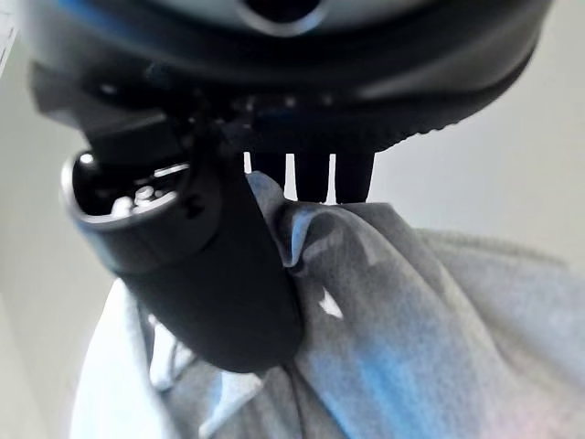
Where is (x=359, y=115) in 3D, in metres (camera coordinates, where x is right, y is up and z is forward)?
(0.015, 0.025, 0.060)

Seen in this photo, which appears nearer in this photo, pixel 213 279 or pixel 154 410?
pixel 213 279

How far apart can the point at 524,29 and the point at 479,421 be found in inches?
5.25

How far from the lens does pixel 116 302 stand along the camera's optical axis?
99mm

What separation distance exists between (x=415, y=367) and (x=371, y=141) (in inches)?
3.16

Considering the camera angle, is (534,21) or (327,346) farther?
(327,346)

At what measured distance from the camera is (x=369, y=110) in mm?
59

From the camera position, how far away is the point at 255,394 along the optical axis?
93 mm

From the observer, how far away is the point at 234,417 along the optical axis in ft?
0.315

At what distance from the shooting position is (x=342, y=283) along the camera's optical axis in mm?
95

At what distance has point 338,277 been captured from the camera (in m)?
0.095

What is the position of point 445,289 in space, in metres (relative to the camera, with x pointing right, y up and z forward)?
(0.061, -0.024, 0.110)

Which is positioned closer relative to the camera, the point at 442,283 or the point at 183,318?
the point at 183,318

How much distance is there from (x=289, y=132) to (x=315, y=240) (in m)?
0.042

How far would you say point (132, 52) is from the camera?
0.048 m

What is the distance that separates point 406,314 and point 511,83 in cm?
7.4

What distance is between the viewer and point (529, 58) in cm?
6.6
